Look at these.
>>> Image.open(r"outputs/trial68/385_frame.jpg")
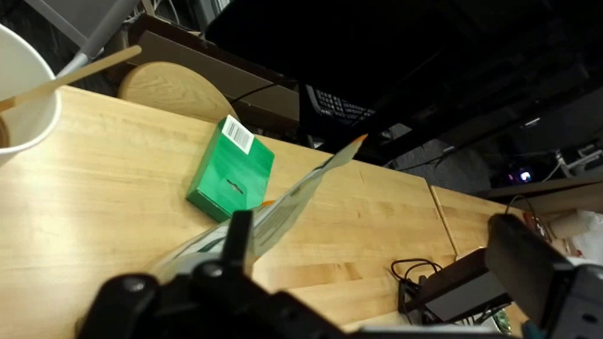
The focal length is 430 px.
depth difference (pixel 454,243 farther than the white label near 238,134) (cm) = 42.3
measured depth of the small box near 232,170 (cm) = 47.4
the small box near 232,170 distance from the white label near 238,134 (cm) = 5.6
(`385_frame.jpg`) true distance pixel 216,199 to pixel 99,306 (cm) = 34.5
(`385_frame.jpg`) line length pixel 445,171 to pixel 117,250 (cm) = 378.8
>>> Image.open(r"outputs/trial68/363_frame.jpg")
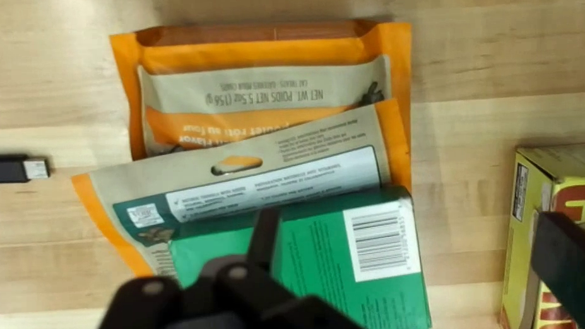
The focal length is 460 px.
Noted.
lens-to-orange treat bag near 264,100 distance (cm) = 22.9
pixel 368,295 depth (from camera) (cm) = 25.4
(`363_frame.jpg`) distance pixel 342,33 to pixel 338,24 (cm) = 1.6
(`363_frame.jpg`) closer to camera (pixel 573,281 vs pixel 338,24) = pixel 573,281
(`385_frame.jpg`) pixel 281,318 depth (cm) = 8.7
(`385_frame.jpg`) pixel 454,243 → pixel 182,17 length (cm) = 197.7
